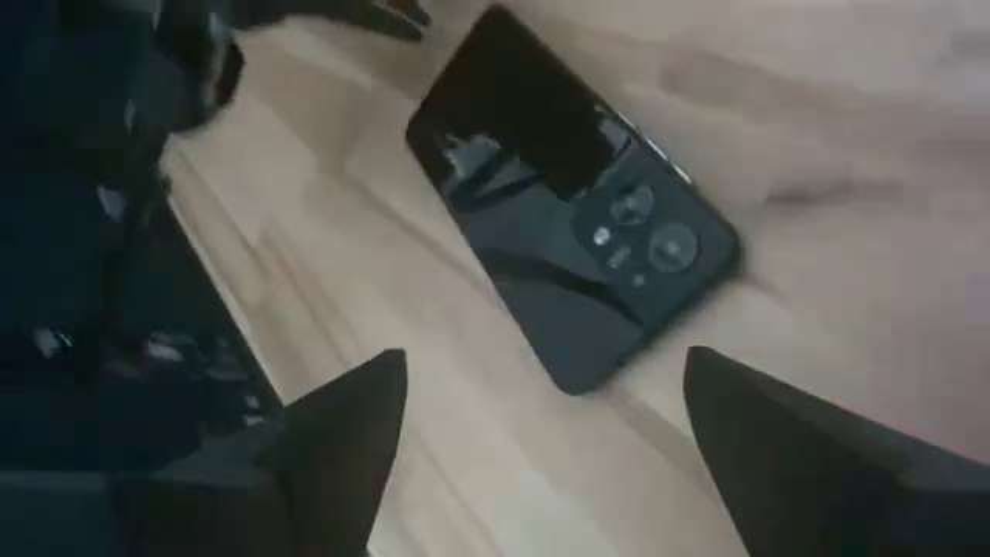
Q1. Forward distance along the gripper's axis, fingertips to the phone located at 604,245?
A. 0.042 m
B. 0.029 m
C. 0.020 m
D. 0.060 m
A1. D.

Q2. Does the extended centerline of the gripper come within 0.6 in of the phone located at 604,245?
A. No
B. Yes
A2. A.

